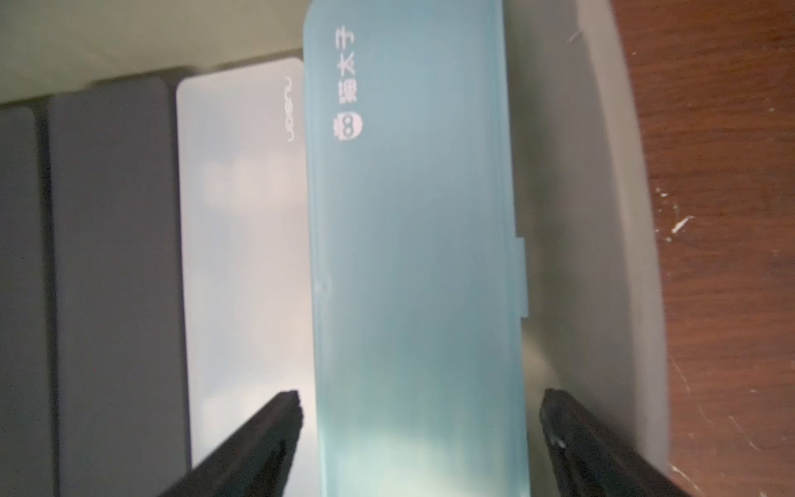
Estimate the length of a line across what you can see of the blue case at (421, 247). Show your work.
Real size ≈ 7.6 cm
Opposite edges: (311, 252), (524, 244)
Size in the image = √((524 − 311)² + (252 − 244)²) = 213 px
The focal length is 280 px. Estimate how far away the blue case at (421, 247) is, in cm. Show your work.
Distance from the camera = focal length × real size / size in the image = 280 × 7.6 / 213 = 10.0 cm
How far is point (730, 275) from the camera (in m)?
0.13
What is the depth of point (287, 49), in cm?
13.3
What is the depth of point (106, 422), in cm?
13.3
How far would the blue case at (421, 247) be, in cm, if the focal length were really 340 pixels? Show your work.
Distance from the camera = focal length × real size / size in the image = 340 × 7.6 / 213 = 12.1 cm
